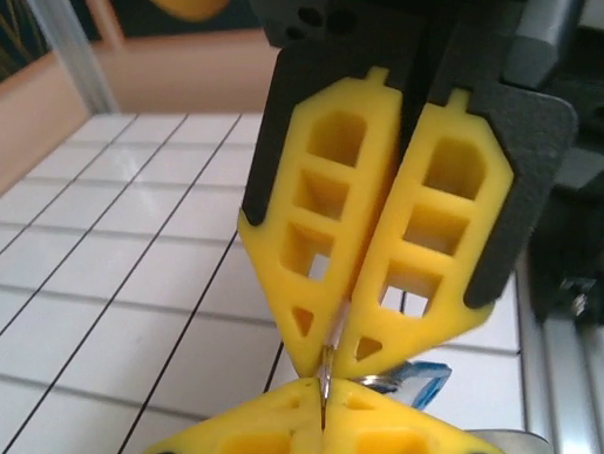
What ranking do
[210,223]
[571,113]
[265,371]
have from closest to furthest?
1. [571,113]
2. [265,371]
3. [210,223]

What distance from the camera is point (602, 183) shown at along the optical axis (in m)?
0.349

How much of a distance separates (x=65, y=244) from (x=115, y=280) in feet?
0.373

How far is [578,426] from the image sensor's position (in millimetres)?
320

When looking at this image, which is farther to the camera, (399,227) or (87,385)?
(87,385)

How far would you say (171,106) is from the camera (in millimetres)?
870

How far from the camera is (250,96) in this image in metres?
0.808

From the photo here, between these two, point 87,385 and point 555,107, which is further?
point 87,385

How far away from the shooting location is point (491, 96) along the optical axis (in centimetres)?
8.3

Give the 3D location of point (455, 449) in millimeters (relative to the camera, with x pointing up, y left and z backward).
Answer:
(-31, -22, -64)

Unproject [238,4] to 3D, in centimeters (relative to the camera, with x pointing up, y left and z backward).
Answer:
(34.1, 9.6, -71.4)

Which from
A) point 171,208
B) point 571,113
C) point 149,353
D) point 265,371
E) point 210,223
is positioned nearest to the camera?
point 571,113

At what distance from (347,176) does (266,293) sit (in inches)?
1.19

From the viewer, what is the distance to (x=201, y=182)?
632mm

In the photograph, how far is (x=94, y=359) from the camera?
0.436 metres

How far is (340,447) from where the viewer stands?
2.59 inches

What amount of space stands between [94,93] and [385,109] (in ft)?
3.014

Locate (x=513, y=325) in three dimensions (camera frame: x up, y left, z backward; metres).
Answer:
(-0.084, -0.181, -0.390)

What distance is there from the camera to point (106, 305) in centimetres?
48.6

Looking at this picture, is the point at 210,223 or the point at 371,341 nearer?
the point at 371,341

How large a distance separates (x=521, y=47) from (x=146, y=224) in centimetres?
55.2

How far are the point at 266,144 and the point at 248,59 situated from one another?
724 mm

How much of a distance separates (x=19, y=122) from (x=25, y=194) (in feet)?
0.498
